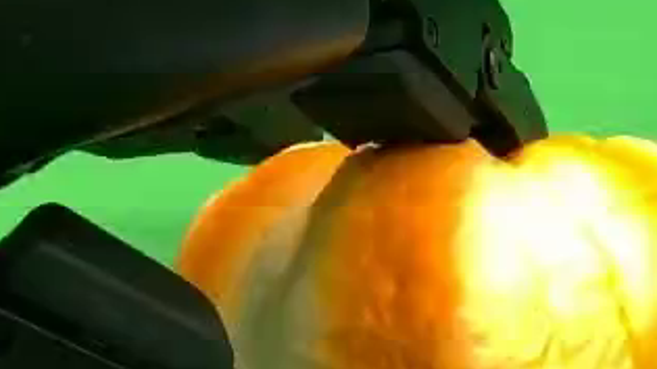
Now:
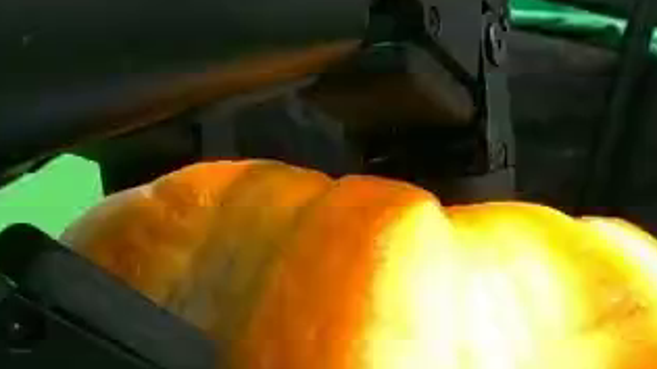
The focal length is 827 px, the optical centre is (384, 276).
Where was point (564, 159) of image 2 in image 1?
out of view
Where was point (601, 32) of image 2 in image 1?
out of view
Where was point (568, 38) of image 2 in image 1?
out of view
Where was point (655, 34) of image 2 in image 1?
out of view
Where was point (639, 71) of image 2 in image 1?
out of view
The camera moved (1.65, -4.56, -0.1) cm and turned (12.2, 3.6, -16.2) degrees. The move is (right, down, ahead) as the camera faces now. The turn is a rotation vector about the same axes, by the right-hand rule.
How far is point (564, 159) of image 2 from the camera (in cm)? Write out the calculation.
Same point in image 1: out of view, so can't triangulate
Depth ~ 80.7 cm
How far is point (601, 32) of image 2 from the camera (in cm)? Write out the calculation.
Same point in image 1: out of view, so can't triangulate
Depth ~ 78.1 cm
